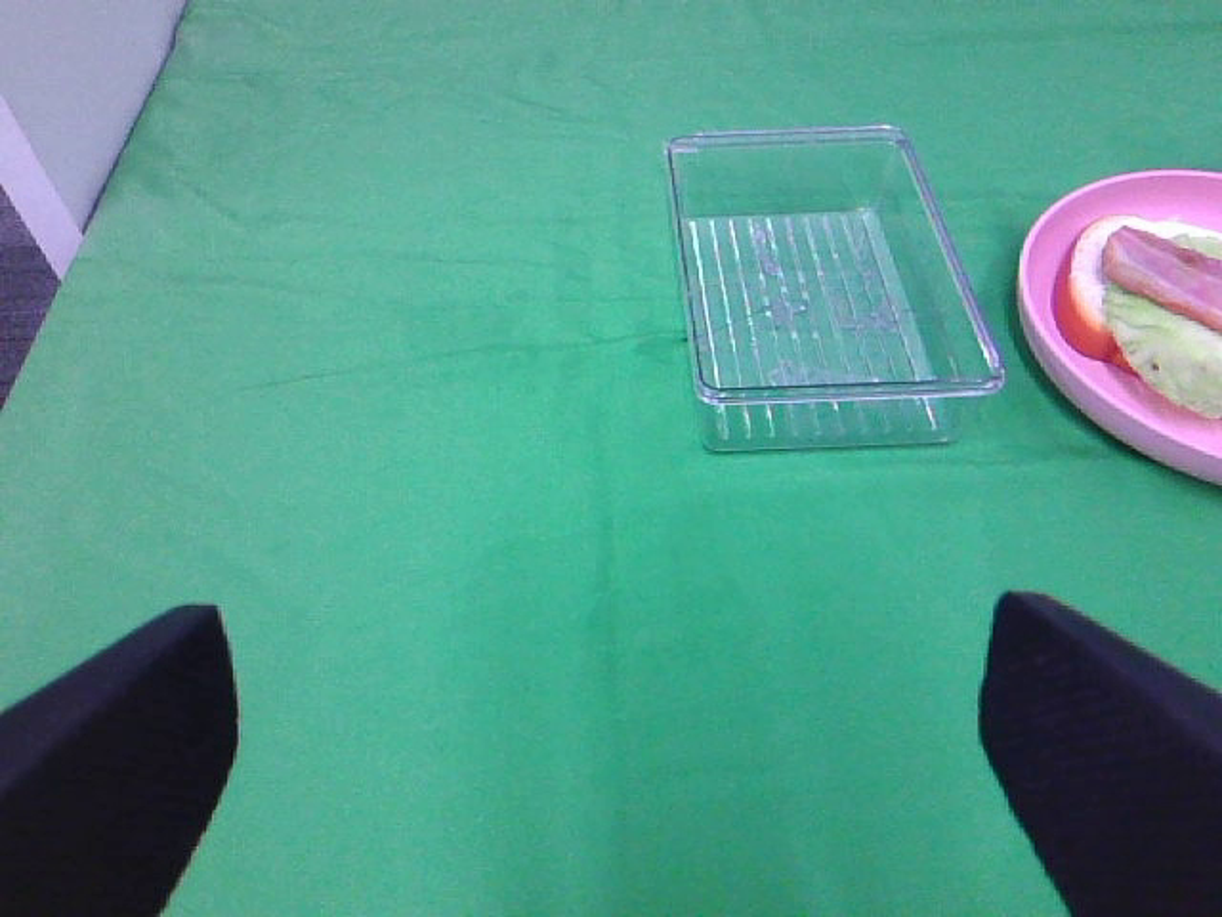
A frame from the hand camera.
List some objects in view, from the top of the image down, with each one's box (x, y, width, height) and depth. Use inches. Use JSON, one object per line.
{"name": "pink plate", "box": [1018, 170, 204, 313], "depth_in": 17.0}
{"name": "bread slice", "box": [1054, 216, 168, 153], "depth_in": 18.6}
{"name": "bacon strip", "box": [1102, 225, 120, 107], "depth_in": 18.4}
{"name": "green lettuce leaf", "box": [1104, 237, 118, 181], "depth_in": 17.5}

